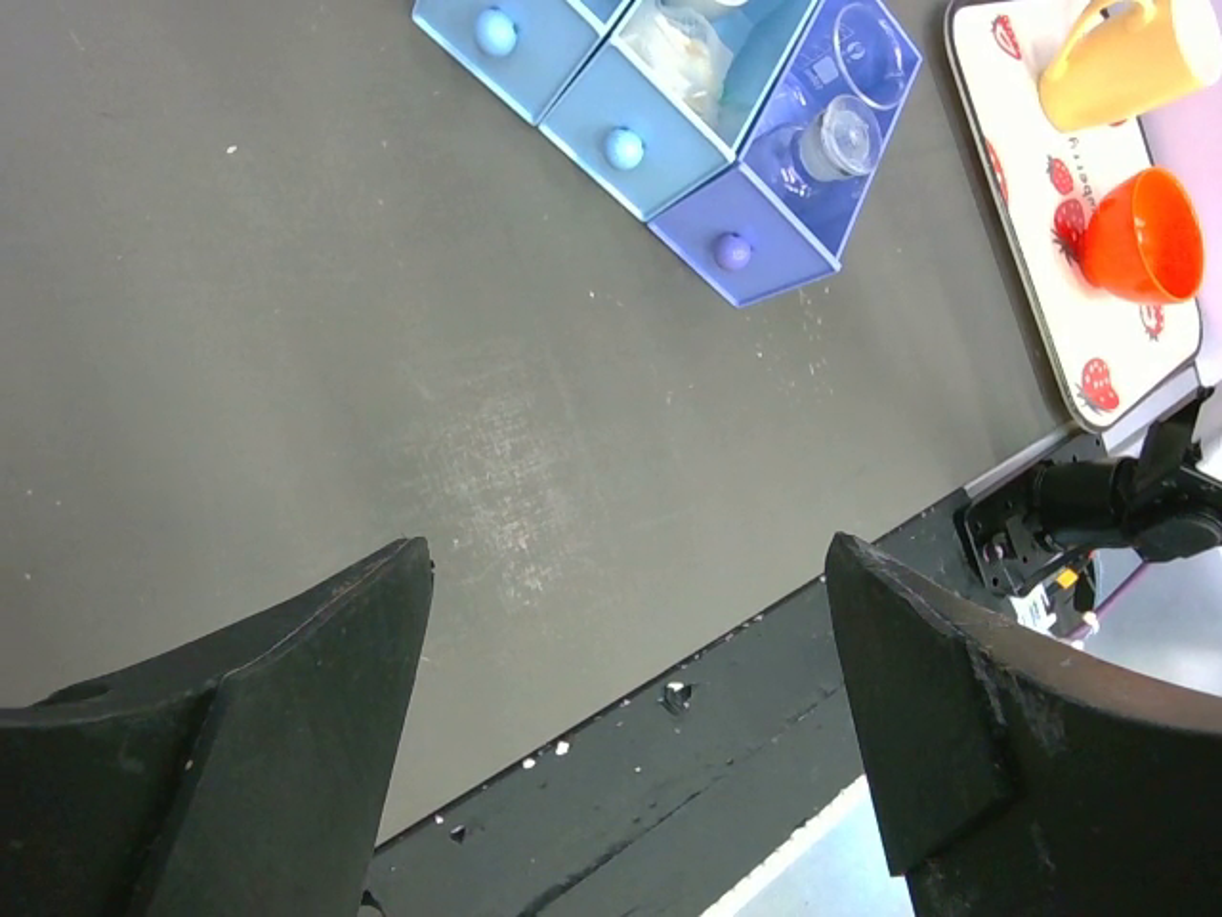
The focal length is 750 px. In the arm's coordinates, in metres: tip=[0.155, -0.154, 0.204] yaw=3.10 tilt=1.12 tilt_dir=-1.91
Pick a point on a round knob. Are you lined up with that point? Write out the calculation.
Round knob: pixel (493, 27)
Where the gripper would land, going straight down: (393, 570)
Error right in the picture: about 0.018 m
Error up in the picture: about 0.228 m
Picture right, in the arm's axes = (cos(yaw), sin(yaw)) = (cos(3.10), sin(3.10)) = (-0.999, 0.042)
Picture up, in the arm's axes = (-sin(yaw), cos(yaw)) = (-0.042, -0.999)
Move = error right * picture right + error up * picture up = 0.018 * (-0.999, 0.042) + 0.228 * (-0.042, -0.999) = (-0.028, -0.227) m
Goal = tip + move = (0.155, -0.154) + (-0.028, -0.227) = (0.127, -0.381) m
Distance to move = sqrt((-0.028)^2 + (-0.227)^2) = 0.229 m
Lined up (within 0.02 m)? 0.229 >= 0.02, so no
